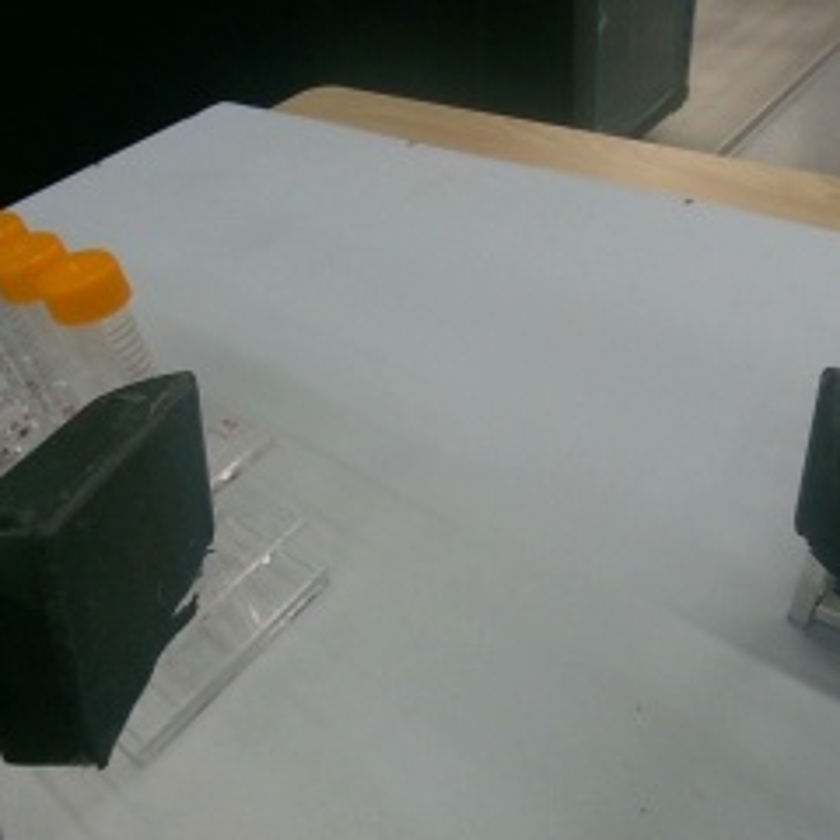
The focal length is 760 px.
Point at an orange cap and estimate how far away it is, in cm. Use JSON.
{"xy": [82, 285], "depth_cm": 19.0}
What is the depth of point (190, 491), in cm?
9.0
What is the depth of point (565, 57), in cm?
144.4
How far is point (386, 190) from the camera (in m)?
0.47
